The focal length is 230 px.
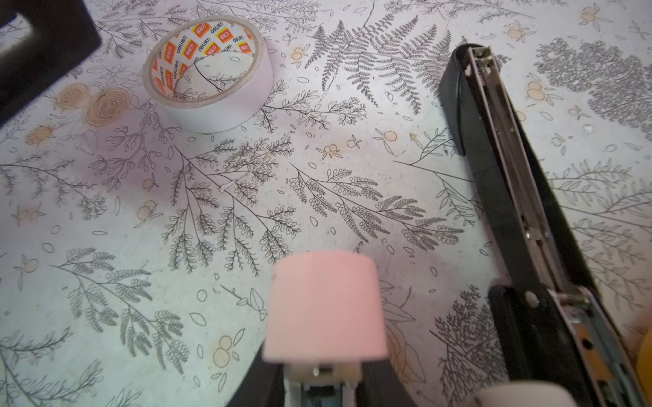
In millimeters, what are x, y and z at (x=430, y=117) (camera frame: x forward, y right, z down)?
(162, 77, -54)

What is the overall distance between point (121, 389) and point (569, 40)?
1.202ft

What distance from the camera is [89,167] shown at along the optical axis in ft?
0.557

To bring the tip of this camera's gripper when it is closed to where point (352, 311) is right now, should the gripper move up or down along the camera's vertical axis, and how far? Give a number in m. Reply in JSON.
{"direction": "up", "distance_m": 0.020}

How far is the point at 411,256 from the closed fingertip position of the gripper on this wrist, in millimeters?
65

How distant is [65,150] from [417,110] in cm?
27.1

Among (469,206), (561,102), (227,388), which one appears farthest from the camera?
(561,102)

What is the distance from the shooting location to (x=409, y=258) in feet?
0.423

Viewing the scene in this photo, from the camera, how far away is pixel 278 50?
0.199 m

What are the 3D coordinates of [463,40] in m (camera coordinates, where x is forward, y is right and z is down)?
(0.186, 0.115, -0.120)

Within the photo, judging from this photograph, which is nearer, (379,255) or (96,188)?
(379,255)

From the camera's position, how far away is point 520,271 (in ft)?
0.342

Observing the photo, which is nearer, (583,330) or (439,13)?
(583,330)

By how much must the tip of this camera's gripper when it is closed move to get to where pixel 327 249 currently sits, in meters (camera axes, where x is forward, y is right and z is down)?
(0.040, 0.004, -0.022)

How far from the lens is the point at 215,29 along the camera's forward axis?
0.187 m

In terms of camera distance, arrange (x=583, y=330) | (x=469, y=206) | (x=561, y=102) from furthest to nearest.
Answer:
(x=561, y=102)
(x=469, y=206)
(x=583, y=330)

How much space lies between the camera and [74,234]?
15.1cm

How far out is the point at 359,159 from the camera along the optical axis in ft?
0.506

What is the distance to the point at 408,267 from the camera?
12.7 cm

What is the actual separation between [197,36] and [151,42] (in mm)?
68

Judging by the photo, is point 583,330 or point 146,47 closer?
point 583,330

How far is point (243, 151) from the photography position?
0.164 meters

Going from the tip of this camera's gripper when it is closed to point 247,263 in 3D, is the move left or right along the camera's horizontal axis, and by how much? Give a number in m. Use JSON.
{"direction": "left", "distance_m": 0.043}

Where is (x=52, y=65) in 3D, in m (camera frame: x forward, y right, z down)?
(0.067, -0.080, -0.036)

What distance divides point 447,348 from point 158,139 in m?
0.226

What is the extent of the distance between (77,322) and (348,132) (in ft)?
0.645

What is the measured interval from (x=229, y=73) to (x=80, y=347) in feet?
0.648
